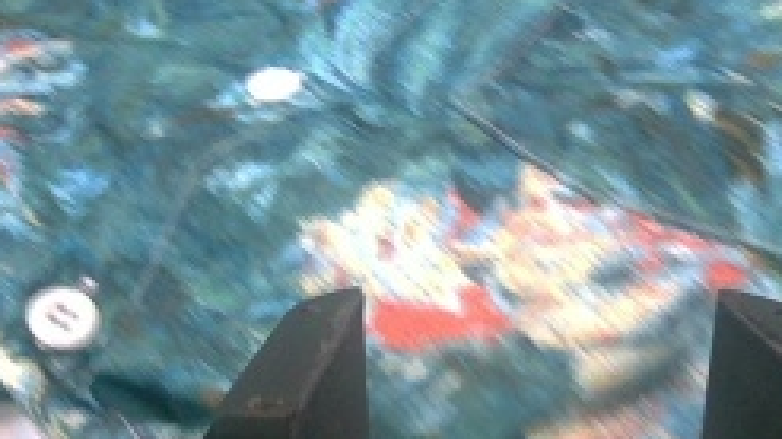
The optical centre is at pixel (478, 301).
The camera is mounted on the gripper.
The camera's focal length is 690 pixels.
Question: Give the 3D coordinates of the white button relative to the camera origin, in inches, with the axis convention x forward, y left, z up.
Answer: (6.2, 3.7, -0.1)

